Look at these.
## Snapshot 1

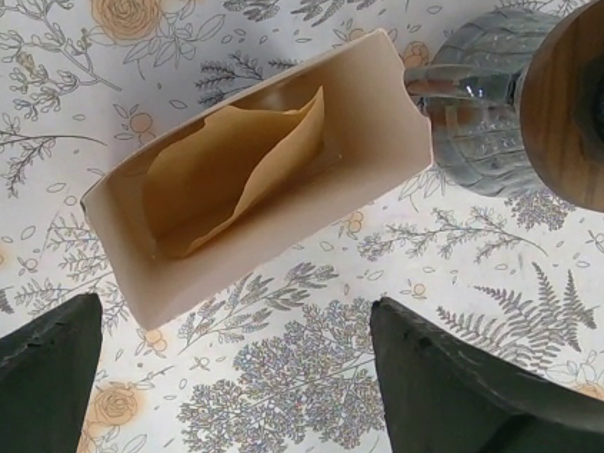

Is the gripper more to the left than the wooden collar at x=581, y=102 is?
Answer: yes
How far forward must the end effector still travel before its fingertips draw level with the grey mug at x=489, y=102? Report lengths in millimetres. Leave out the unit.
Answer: 141
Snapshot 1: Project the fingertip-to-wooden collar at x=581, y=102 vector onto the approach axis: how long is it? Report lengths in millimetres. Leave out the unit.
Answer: 122
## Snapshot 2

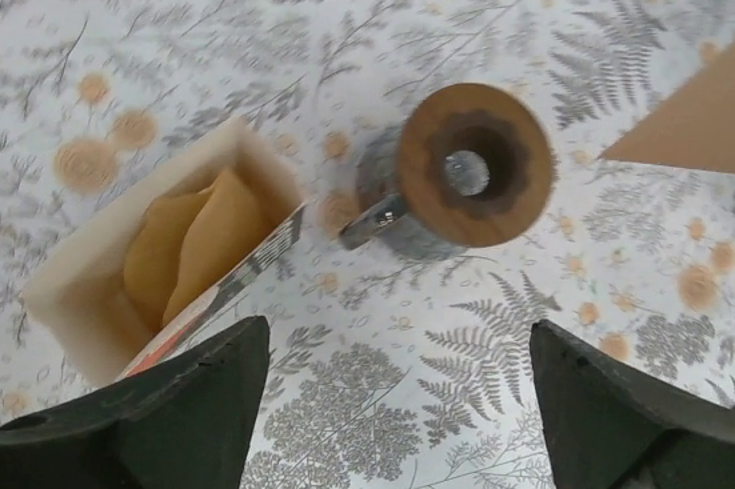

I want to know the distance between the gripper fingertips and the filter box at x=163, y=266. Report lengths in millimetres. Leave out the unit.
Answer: 208
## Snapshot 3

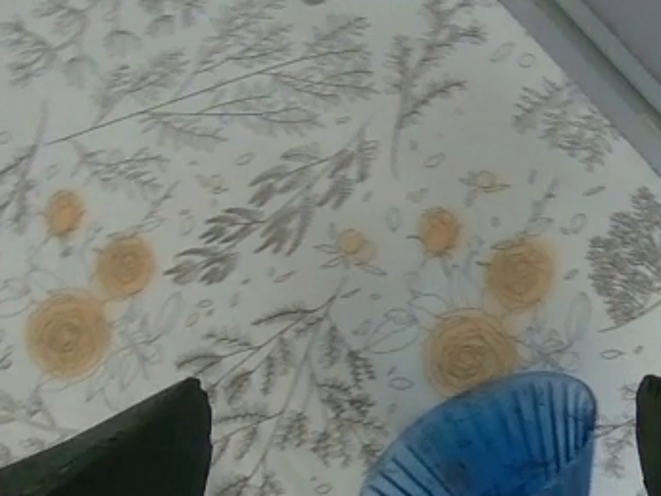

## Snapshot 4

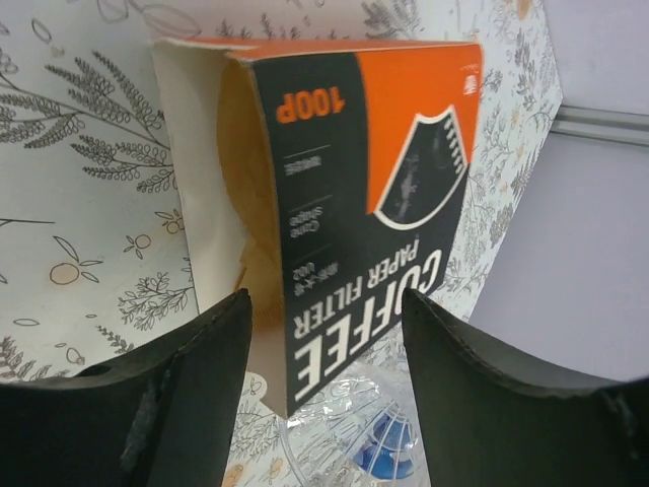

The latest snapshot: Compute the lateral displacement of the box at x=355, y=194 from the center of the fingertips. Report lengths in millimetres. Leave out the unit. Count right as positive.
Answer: 11
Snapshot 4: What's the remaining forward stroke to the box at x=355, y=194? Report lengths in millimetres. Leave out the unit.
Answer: 20
